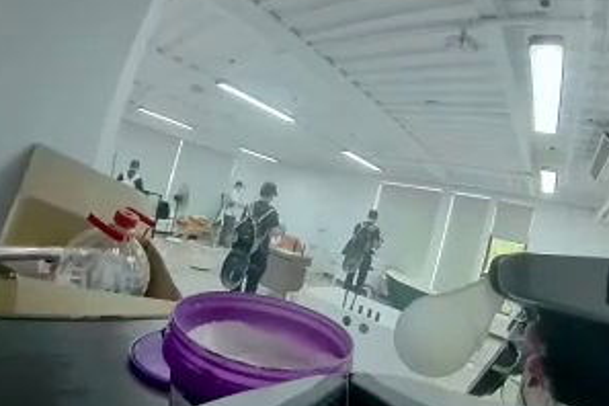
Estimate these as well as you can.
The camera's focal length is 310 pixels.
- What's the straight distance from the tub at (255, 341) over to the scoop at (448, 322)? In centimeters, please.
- 22.8 cm.
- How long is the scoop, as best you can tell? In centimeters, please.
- 6.6 cm.
